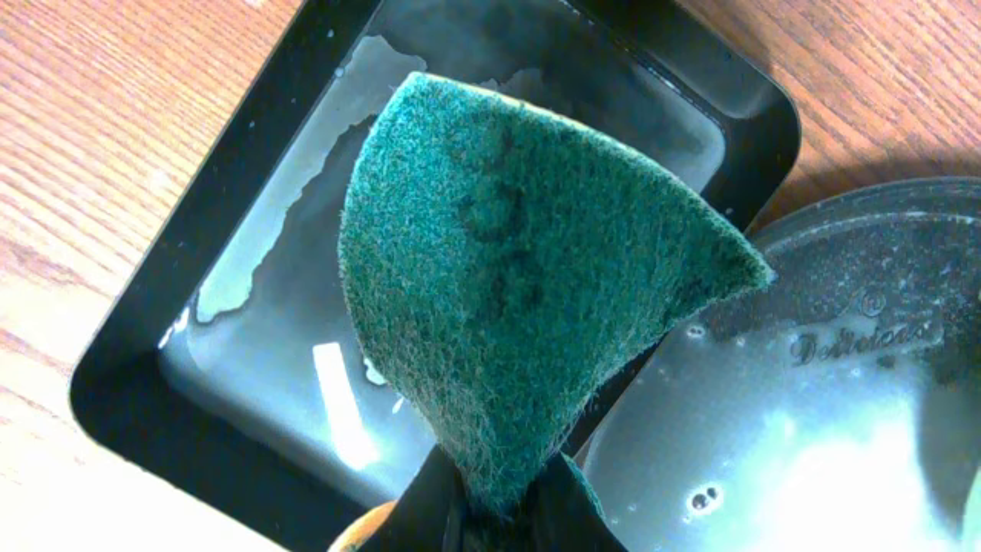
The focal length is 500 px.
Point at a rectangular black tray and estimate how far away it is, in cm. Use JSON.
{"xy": [124, 407], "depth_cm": 21.4}
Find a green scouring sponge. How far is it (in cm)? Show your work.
Position in the image: (521, 276)
Endpoints: (373, 365), (628, 146)
Apparent span = sqrt((628 - 373)^2 + (365 - 146)^2) = 336 px
Real span: about 5.2 cm
Depth = focal length * real span / apparent span = 500 * 5.2 / 336 = 7.7 cm
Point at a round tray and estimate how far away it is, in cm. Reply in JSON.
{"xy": [830, 400], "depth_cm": 25.0}
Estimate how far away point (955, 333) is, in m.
0.249
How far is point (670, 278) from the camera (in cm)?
7.4
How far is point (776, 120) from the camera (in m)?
0.203
